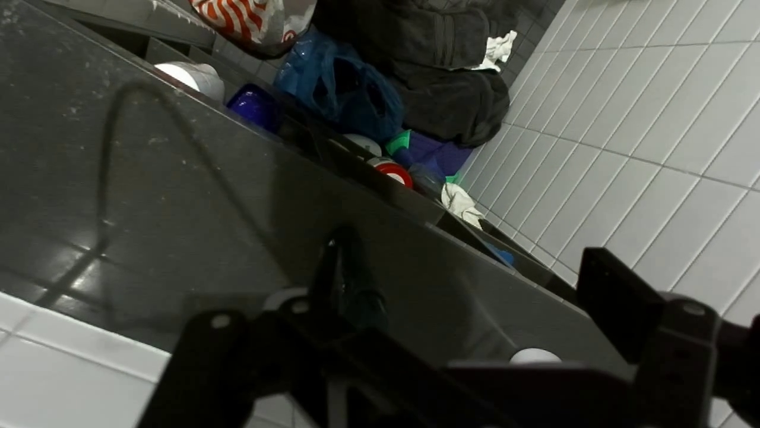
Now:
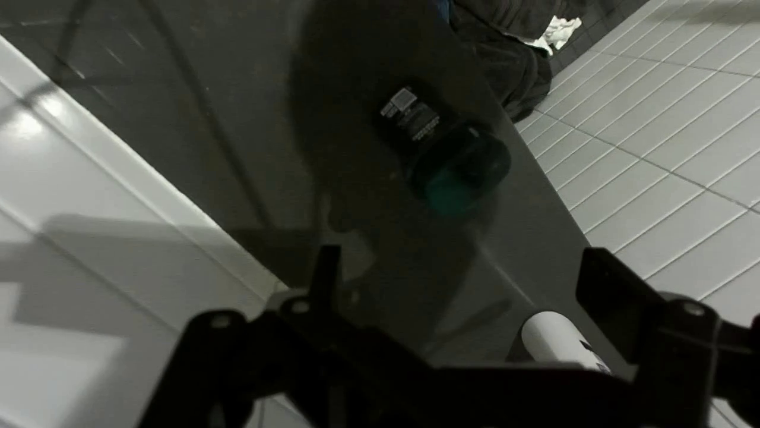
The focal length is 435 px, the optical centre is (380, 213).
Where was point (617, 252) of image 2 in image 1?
[609, 248]
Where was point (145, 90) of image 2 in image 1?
[151, 306]
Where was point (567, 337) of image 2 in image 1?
hidden
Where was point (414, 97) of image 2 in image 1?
hidden
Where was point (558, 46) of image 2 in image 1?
[504, 59]
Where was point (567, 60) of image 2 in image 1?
[518, 68]
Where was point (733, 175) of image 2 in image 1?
[681, 147]
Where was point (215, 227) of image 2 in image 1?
hidden
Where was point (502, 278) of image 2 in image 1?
[475, 337]
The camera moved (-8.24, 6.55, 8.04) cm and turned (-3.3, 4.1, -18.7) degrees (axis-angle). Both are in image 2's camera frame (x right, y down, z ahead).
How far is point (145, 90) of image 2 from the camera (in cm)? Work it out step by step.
In image 1: (151, 306)
Lens distortion: small
With the camera's turn undone = (151, 306) rotated by (3.3, -4.1, 18.7) degrees = (97, 198)
Shift in y = 198 − 90 = 108 px
Pixels from centre = 198 − 213 = -15 px
Depth = (focal length × move down − pixels from centre × move ahead) ÷ shift = (435 × 6.55 − (-15) × 8.04) ÷ 108 = (2849.25 − (-120.6)) ÷ 108 = 2969.85 ÷ 108 = 27.5 cm
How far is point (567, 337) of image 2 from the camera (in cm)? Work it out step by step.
In image 1: hidden, so can't triangulate
Depth ≈ 36.5 cm
